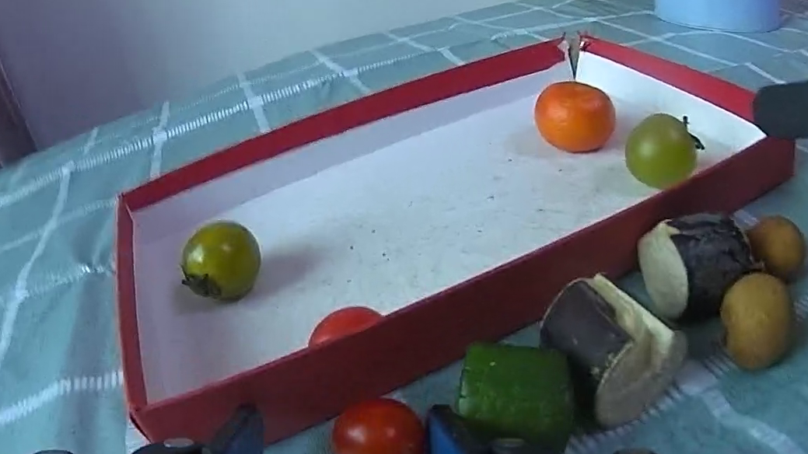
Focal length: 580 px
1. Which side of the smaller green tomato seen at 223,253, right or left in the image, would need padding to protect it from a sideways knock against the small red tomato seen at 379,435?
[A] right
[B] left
[A] right
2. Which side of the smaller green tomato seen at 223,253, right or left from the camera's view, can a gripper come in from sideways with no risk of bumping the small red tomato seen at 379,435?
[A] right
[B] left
[B] left
